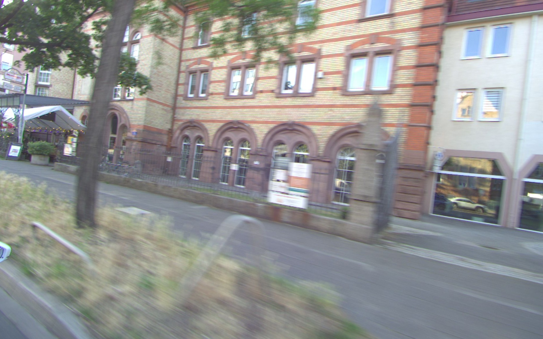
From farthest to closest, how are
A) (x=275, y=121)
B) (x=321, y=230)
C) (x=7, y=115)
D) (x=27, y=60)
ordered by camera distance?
(x=7, y=115) > (x=275, y=121) > (x=27, y=60) > (x=321, y=230)

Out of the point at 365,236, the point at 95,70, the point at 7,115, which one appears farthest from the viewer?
the point at 7,115

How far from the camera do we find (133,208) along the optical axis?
6669 mm

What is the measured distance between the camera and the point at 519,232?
459 inches

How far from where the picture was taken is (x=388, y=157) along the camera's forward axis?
6.80 meters

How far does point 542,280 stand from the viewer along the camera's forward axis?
4.54 metres

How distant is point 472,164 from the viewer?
1677 inches

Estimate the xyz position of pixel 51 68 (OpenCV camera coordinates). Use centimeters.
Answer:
(-895, -423, 1131)

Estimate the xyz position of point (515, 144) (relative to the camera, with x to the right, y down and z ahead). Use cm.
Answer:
(1143, -149, 1315)

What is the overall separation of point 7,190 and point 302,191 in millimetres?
6501

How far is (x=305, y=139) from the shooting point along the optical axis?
13453 millimetres

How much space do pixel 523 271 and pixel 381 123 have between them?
3.61 meters

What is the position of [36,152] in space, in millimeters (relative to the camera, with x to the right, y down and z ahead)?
(-12436, -1234, 14707)

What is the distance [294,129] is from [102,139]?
10264mm

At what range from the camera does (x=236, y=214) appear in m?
7.41

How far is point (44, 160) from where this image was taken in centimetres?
1497

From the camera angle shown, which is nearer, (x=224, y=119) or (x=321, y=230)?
(x=321, y=230)

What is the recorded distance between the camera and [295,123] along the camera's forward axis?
13.6 m

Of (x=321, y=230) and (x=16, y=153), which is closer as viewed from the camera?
(x=321, y=230)

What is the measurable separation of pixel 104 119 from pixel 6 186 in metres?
5.07

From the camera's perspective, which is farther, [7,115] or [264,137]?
[7,115]

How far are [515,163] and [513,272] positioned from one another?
11045mm

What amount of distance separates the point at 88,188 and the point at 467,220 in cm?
1606
